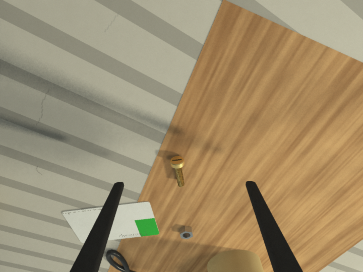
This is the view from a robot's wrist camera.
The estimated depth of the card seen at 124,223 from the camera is 0.252 metres.
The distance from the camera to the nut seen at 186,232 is 0.255 metres.
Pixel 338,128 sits 0.195 metres from the camera.
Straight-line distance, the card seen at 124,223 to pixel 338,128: 0.212 metres.
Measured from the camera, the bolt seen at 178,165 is 0.195 metres away.
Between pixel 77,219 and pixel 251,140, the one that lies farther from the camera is pixel 77,219.
